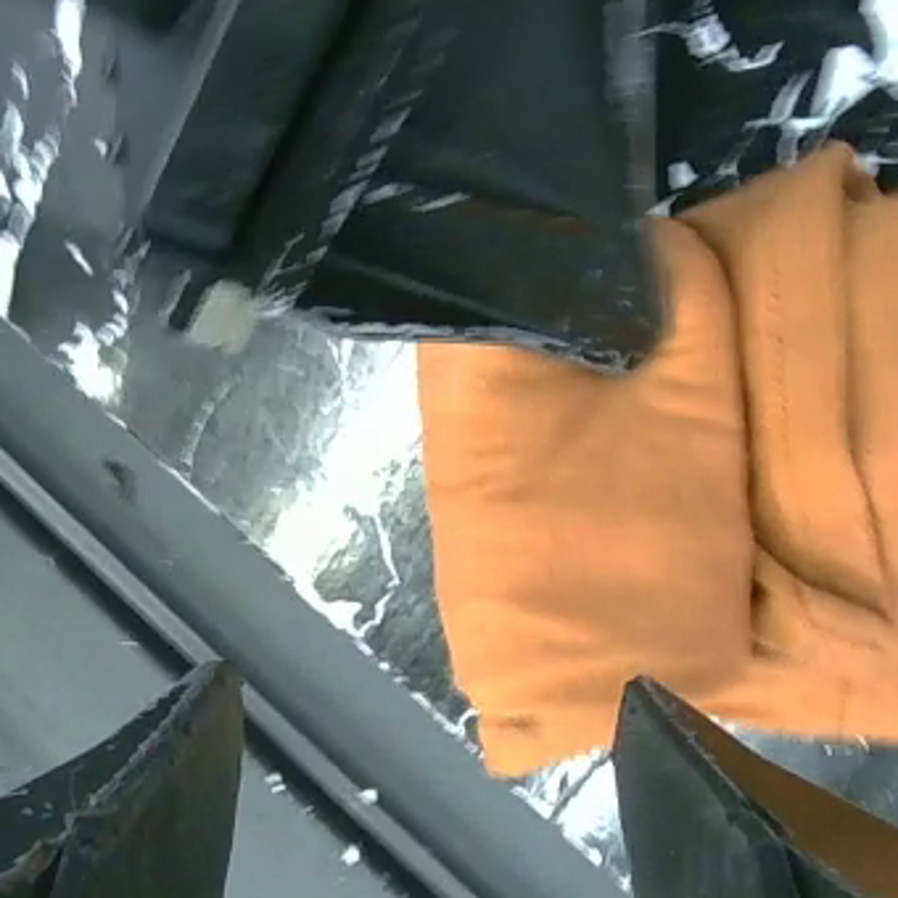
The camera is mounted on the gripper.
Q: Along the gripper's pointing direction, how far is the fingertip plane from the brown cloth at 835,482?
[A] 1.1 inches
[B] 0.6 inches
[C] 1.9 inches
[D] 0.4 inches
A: C
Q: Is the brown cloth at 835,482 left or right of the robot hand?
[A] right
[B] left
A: A
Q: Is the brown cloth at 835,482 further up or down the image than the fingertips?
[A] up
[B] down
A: A
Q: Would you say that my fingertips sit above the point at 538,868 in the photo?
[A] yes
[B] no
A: A
